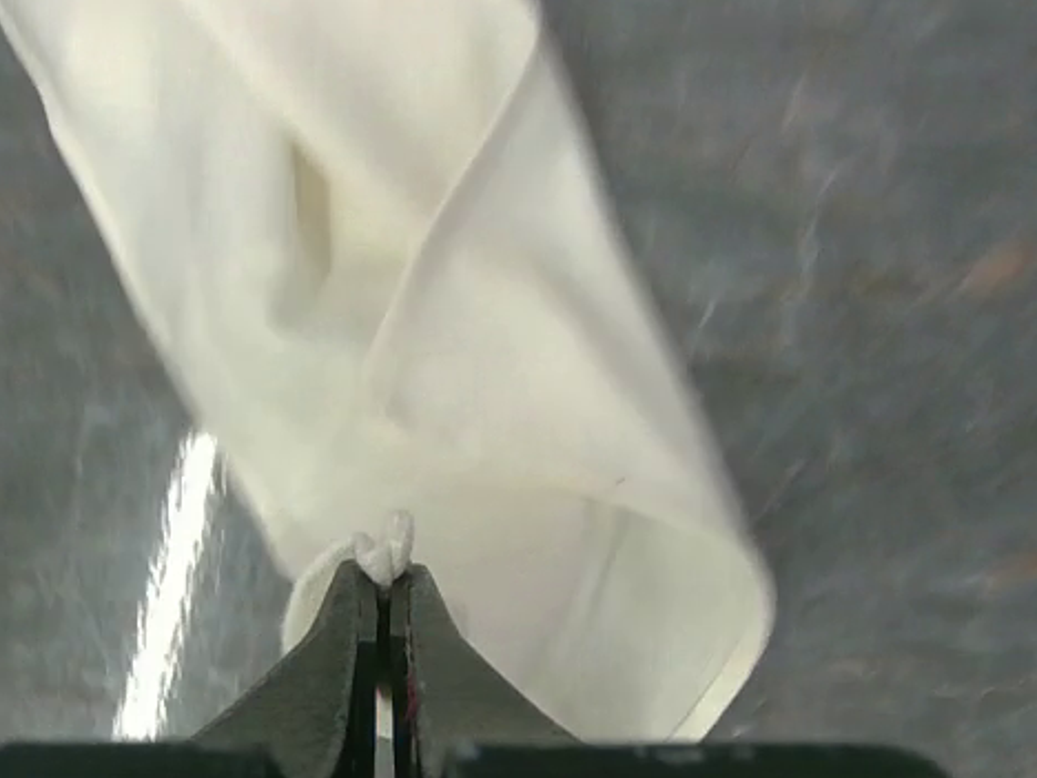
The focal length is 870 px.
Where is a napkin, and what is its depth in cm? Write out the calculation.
Location: (322, 138)
Edges: (185, 398), (605, 205)
Size in pixels = sqrt((605 - 185)^2 + (398 - 205)^2) = 462 px
Actual size ≈ 16.2 cm
Distance = focal length * actual size / size in pixels = 870 * 16.2 / 462 = 30.5 cm
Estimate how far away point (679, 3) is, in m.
0.297
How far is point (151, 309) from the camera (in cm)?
31.2
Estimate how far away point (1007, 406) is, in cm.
28.5
